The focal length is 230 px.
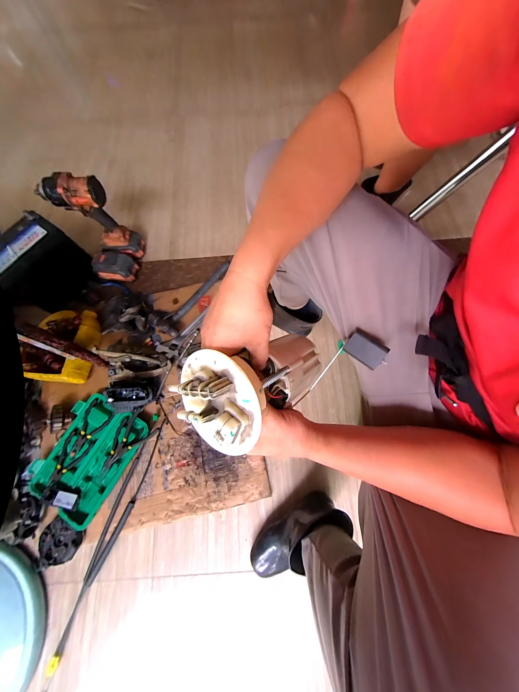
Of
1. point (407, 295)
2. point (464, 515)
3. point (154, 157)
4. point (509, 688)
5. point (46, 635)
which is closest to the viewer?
point (509, 688)

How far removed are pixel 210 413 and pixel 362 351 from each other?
0.22 metres

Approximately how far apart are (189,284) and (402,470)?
80.3 cm

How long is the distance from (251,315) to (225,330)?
3.1 cm

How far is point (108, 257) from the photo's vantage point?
797mm

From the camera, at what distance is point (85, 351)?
26.59 inches

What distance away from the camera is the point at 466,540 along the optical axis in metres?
0.23

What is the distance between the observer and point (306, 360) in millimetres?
345

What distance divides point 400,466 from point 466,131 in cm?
33.5

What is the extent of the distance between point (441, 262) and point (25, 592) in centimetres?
126.9

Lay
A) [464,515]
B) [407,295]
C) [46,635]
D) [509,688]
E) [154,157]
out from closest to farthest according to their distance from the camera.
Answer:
1. [509,688]
2. [464,515]
3. [407,295]
4. [46,635]
5. [154,157]

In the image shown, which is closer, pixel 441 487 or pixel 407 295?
pixel 441 487

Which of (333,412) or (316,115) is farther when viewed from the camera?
(333,412)

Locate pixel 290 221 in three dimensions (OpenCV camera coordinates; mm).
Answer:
(32, -126, 234)

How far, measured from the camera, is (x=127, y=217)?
36.76 inches

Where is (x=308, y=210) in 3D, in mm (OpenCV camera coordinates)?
(52, -142, 243)

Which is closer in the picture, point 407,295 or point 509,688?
point 509,688

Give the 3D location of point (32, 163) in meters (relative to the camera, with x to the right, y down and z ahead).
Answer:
(-1.115, -0.897, 1.135)

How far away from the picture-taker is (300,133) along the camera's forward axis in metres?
0.24

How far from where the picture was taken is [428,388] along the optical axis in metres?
0.31

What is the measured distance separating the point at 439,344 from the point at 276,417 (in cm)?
21.8

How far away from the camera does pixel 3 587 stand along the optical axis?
0.66m

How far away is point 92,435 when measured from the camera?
697mm
